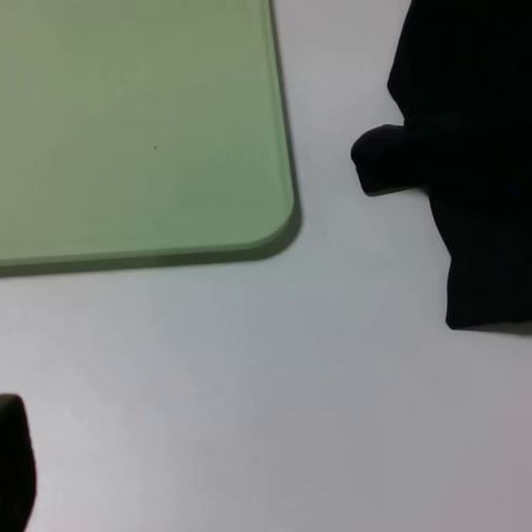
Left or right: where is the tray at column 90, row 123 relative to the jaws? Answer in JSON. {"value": "left"}
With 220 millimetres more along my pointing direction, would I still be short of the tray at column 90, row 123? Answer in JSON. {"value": true}
